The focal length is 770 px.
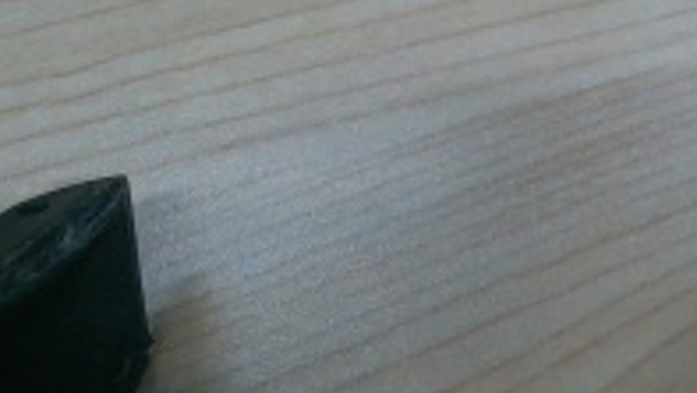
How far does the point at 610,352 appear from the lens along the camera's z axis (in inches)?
3.71

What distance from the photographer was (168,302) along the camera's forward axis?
10.5 cm

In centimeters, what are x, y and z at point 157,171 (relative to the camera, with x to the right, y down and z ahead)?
(-2.7, -0.4, 11.3)

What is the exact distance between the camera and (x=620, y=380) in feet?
0.304

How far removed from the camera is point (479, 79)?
11.4 cm

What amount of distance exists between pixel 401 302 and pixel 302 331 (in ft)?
0.044

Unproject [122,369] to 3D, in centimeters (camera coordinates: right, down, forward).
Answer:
(-2.5, 1.9, 8.9)

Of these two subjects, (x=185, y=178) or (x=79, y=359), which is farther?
(x=185, y=178)

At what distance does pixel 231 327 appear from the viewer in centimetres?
10.3

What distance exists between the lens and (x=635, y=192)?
0.103 metres

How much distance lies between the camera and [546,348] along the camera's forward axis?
0.313 feet

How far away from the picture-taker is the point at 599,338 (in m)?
0.095

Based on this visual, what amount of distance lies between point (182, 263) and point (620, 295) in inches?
2.31

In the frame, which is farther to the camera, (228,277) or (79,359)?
(228,277)

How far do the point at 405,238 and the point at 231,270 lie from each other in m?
0.024

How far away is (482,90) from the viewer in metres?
0.113

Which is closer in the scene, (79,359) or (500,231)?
(79,359)

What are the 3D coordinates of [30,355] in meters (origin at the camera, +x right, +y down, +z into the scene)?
(-0.027, 0.014, 0.071)

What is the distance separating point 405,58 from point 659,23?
40 mm

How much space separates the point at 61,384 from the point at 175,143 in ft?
0.154
